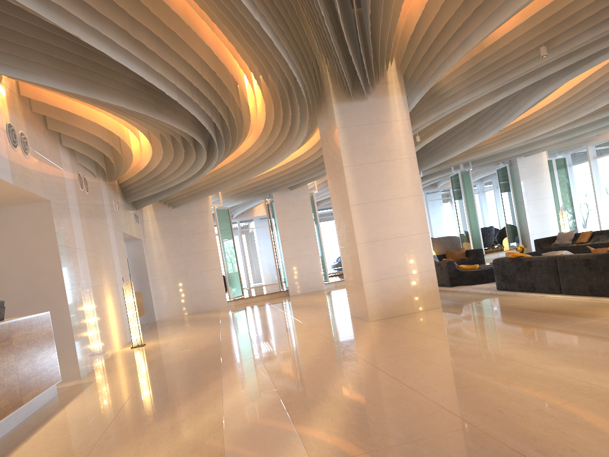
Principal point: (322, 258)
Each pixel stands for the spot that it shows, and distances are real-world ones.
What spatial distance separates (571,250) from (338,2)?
35.1ft

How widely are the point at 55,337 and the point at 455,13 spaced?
6.94m

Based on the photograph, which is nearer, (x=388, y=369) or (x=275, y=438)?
(x=275, y=438)

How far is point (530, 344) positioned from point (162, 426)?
3428 millimetres

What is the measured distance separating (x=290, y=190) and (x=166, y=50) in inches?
464

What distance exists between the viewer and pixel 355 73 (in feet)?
27.8

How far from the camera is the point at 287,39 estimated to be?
6261mm

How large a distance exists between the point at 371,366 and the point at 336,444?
2.02m

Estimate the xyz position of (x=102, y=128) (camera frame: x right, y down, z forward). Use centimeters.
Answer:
(-392, -231, 938)

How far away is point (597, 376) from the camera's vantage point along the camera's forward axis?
3719mm

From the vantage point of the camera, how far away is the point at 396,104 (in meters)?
8.59

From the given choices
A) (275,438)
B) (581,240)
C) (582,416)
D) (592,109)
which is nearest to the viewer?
(582,416)

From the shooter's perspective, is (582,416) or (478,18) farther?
(478,18)

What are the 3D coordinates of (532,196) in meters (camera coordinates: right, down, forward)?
(7.82, -2.34, 19.67)

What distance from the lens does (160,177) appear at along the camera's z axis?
13000 mm

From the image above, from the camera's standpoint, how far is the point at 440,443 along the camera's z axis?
9.86ft

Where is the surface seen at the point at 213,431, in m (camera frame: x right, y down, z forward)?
(-0.82, 1.30, 3.98)

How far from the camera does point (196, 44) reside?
21.0 feet

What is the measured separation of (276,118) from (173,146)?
2.76 m

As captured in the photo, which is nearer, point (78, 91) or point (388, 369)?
point (388, 369)

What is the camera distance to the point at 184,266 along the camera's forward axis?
17.4m

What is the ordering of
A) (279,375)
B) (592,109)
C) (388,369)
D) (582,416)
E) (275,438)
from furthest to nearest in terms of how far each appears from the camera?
(592,109) > (279,375) > (388,369) > (275,438) > (582,416)

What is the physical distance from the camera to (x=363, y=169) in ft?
27.7
